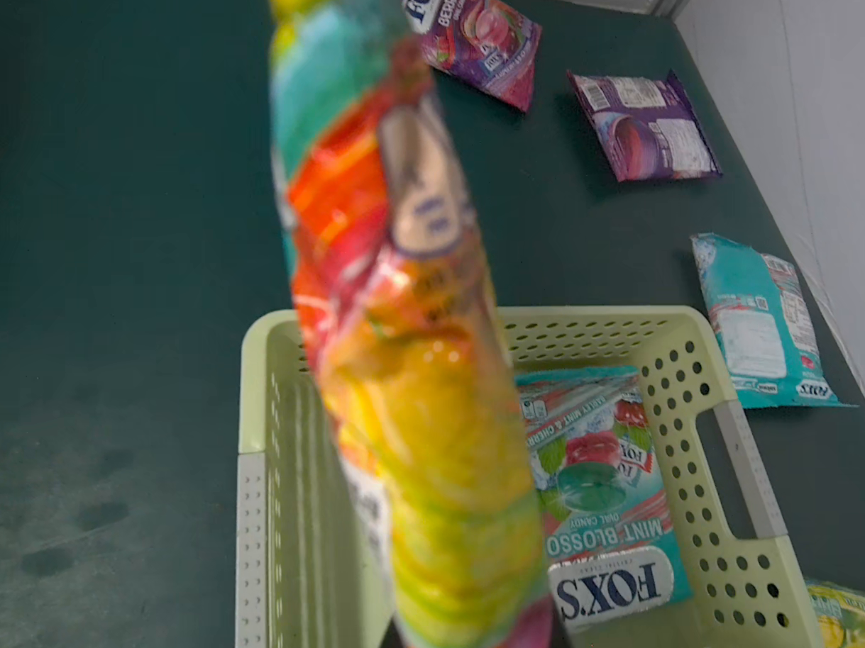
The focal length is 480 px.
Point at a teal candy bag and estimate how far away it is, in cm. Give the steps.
Pixel: (751, 287)
Opposite edges: (731, 240), (795, 405)
Span in pixels = √((795 − 731)² + (405 − 240)²) = 177 px
Real span ≈ 16.1 cm
Distance from the camera = focal length × real span ÷ span in pixels = 480 × 16.1 ÷ 177 = 43.7 cm
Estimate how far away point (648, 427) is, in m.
0.367
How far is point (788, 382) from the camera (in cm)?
43.8
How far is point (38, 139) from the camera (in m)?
0.328
